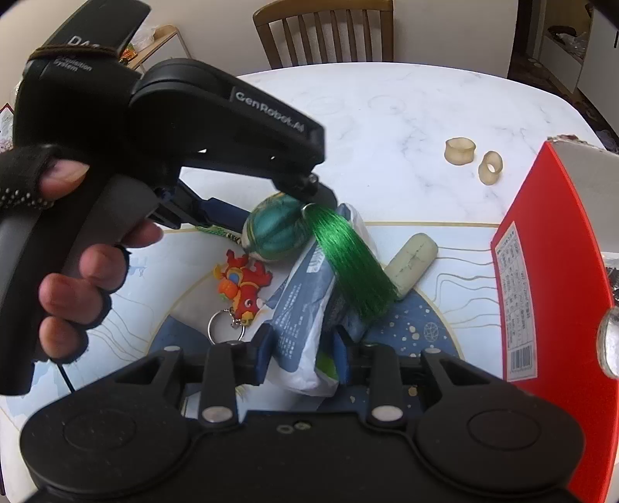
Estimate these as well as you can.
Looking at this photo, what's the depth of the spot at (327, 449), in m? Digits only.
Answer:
0.048
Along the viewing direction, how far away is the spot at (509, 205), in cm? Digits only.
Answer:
20.4
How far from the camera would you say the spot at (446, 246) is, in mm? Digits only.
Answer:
197
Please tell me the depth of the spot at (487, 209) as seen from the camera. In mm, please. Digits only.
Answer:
205
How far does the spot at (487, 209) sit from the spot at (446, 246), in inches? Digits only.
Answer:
2.3
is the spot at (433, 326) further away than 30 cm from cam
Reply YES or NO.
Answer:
NO.
